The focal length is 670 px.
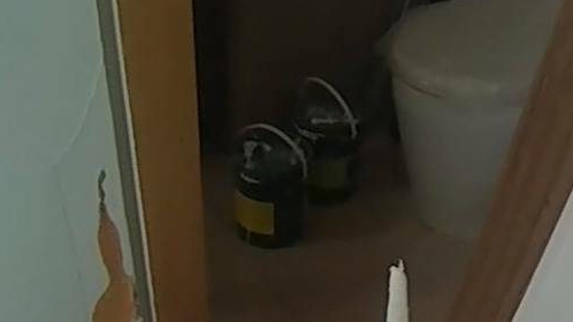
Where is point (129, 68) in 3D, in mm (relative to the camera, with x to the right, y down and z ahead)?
(-91, -53, 388)

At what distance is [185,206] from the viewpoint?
466 mm

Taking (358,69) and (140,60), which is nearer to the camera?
(140,60)

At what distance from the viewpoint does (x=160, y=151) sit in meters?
0.42

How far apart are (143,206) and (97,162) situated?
0.168ft

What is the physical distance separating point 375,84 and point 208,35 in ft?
1.44

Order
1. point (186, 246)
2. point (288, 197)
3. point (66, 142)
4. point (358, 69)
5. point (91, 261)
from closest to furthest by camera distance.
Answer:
point (66, 142), point (91, 261), point (186, 246), point (288, 197), point (358, 69)

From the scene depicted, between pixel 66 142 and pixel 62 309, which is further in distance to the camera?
pixel 62 309

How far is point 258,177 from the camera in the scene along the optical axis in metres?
1.40

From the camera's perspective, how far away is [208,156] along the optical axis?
152.3 cm

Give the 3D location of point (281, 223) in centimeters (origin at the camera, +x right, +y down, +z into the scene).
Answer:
(-1.2, 13.6, 144.6)

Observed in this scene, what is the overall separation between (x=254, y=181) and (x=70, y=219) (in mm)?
985

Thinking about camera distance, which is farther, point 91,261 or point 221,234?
point 221,234

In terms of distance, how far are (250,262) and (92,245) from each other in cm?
102.5

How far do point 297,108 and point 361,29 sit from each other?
0.23 m

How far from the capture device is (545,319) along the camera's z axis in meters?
0.26

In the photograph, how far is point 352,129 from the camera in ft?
4.96

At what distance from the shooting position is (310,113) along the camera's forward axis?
1548 mm

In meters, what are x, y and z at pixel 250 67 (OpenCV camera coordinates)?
(-0.079, -0.202, 1.459)

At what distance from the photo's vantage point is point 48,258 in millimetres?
422

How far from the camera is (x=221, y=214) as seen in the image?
1553 millimetres

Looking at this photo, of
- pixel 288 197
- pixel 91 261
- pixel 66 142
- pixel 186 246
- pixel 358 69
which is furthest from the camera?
pixel 358 69

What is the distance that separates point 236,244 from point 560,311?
1.25 meters
